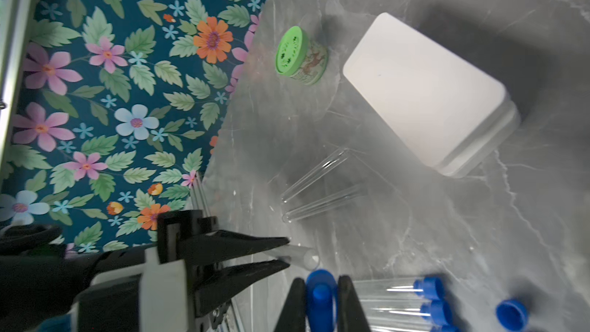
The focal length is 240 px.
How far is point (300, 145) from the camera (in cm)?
37.5
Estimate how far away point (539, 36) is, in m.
0.182
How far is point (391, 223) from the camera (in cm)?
23.9
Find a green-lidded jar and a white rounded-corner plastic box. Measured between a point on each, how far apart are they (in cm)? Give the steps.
Green-lidded jar: at (302, 54), depth ≈ 33.5 cm
White rounded-corner plastic box: at (443, 104), depth ≈ 17.1 cm
Difference in the image plane ≈ 14.1 cm
Depth difference = 33.5 − 17.1 = 16.4 cm
Straight-line distance = √(difference in the image plane² + depth difference²) = √(14.1² + 16.4²) = 21.6 cm
